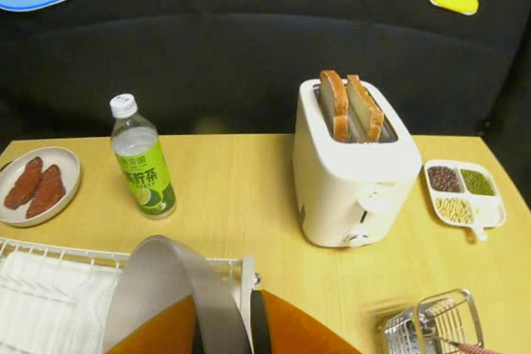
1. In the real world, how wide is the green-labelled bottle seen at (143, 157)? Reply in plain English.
From the image, the width of the green-labelled bottle seen at (143, 157) is estimated at 56 millimetres.
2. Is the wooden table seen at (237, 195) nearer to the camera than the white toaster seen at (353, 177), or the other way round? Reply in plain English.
In this photo, of the white toaster seen at (353, 177) and the wooden table seen at (237, 195), the one closer to the camera is the white toaster.
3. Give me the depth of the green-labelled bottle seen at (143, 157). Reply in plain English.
The estimated depth of the green-labelled bottle seen at (143, 157) from the camera is 355 millimetres.
